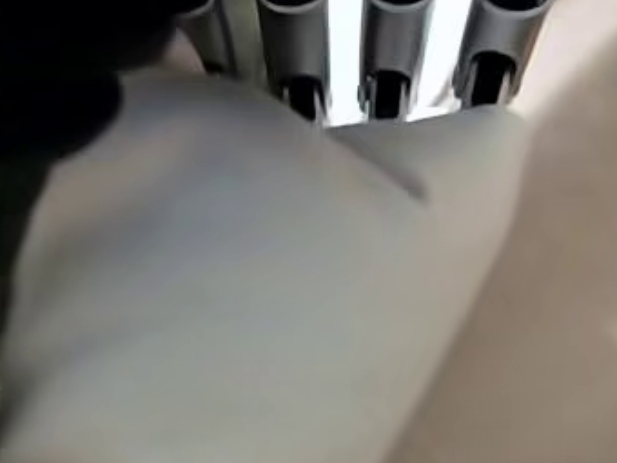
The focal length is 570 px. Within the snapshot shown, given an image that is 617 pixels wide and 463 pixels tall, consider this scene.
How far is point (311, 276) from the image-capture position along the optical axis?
0.09m

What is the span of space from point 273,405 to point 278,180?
0.04m

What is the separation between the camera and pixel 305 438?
9.8 centimetres

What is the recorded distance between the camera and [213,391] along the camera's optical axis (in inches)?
3.55

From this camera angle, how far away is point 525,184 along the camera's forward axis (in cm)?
21.8

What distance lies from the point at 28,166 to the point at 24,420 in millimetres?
41

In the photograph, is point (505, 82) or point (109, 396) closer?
point (109, 396)

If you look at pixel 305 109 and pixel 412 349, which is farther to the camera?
pixel 305 109

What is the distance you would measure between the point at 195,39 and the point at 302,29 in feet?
0.07

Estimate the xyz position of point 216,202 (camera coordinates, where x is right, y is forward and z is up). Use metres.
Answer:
(-0.014, 0.090, 0.005)

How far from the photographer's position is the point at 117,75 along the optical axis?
0.07 m

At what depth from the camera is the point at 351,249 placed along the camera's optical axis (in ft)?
0.32

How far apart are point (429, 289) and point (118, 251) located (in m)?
0.06

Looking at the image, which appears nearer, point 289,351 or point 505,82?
point 289,351

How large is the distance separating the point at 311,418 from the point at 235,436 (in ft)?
0.04

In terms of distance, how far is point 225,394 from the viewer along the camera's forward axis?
3.58 inches

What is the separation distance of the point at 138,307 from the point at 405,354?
0.05 m

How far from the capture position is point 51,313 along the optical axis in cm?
8.5

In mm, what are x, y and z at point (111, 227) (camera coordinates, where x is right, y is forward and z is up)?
(-29, 87, 1)

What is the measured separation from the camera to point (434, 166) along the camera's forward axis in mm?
110

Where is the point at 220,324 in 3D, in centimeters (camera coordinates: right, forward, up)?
(-1.4, 9.1, -1.5)
